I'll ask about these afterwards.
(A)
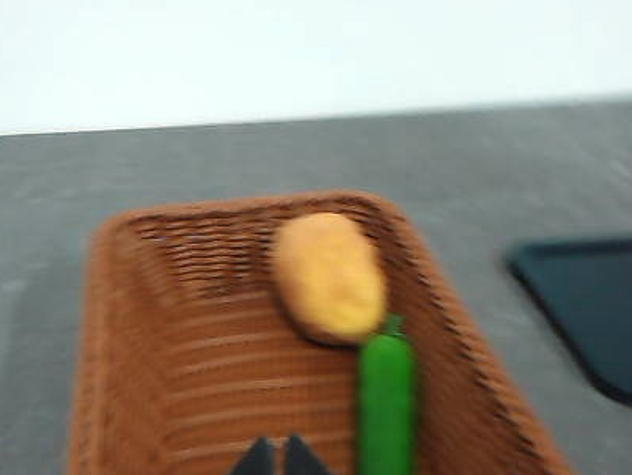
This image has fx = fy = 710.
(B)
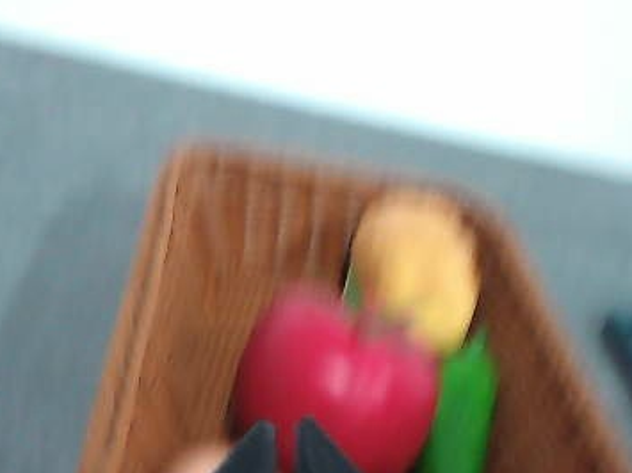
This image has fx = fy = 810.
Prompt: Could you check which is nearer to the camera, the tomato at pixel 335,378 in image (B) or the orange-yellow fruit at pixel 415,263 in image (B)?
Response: tomato

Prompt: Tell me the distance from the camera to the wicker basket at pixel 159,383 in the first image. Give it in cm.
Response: 38.5

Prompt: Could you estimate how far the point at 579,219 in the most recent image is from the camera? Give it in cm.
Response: 71.3

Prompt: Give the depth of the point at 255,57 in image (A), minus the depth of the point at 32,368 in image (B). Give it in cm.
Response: 33.7

